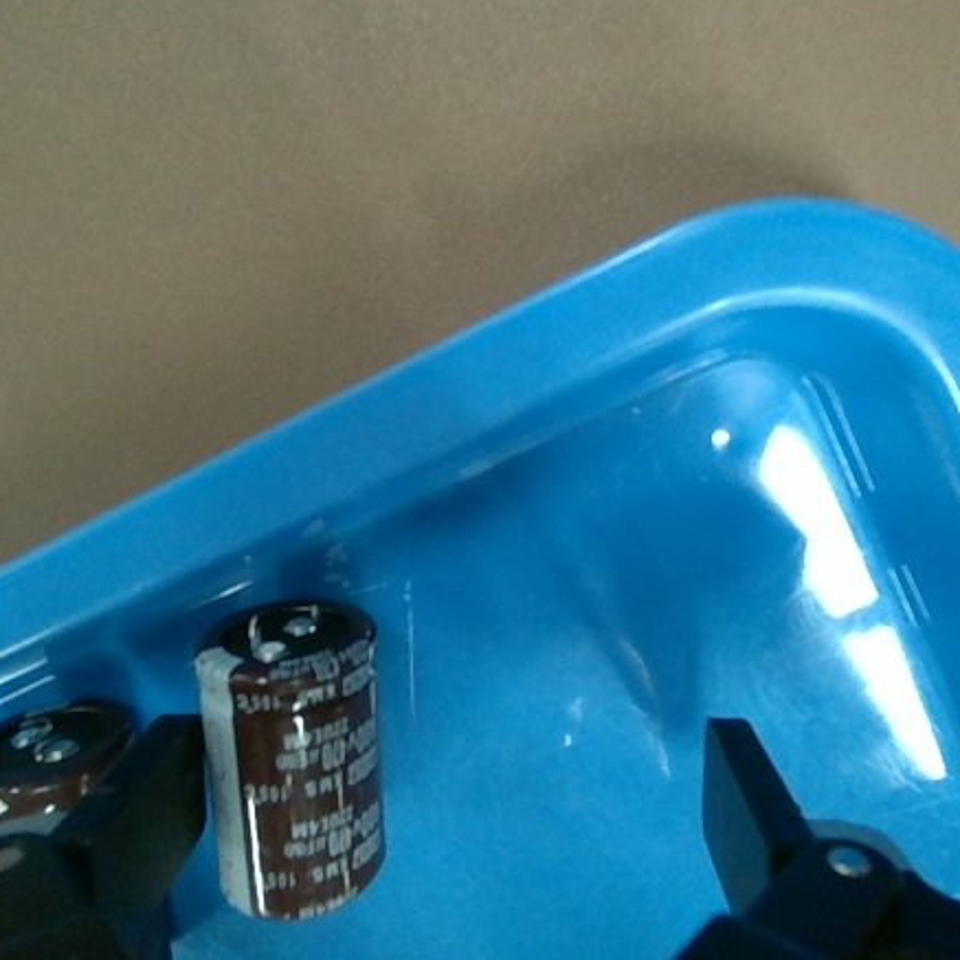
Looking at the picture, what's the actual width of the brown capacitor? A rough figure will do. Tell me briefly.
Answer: Width-wise, the brown capacitor comes in at 1 inch.
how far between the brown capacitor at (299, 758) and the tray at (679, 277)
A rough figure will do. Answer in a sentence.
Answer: A string stretched from the brown capacitor to the tray would measure 4 inches.
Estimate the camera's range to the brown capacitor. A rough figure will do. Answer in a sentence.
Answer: In camera coordinates, the brown capacitor has a depth of 5 inches.
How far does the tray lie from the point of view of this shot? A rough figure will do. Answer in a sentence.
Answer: The image puts the tray at a depth of 4 inches.
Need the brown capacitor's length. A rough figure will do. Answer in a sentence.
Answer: Measured along its longest side, the brown capacitor is about 2 inches.
